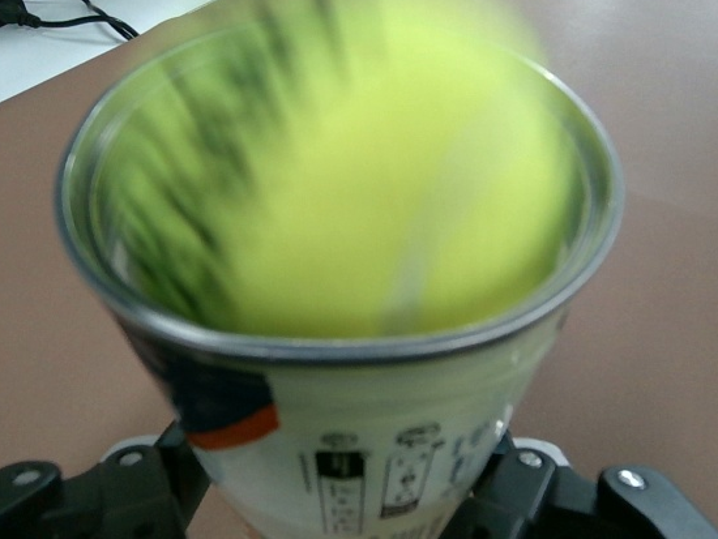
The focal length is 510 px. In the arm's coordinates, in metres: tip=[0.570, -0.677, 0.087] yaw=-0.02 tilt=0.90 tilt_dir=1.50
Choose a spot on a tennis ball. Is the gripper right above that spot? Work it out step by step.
Tennis ball: at (347, 166)
Going straight down, the gripper lands at: (344, 422)
Offset right in the image ≈ -0.001 m
Offset up in the image ≈ 0.026 m
Image right, in the arm's axes = (cos(yaw), sin(yaw)) = (cos(-0.02), sin(-0.02)) = (1.000, -0.020)
Image up, in the arm's axes = (-sin(yaw), cos(yaw)) = (0.020, 1.000)
Move = offset right × image right + offset up × image up = -0.001 × (1.000, -0.020) + 0.026 × (0.020, 1.000) = (0.000, 0.026) m
New position = tip + move = (0.570, -0.677) + (0.000, 0.026) = (0.570, -0.651) m
Length of the move = √(0.000² + 0.026²) = 0.026 m
Lined up (within 0.02 m)? 0.026 ≥ 0.02, so no
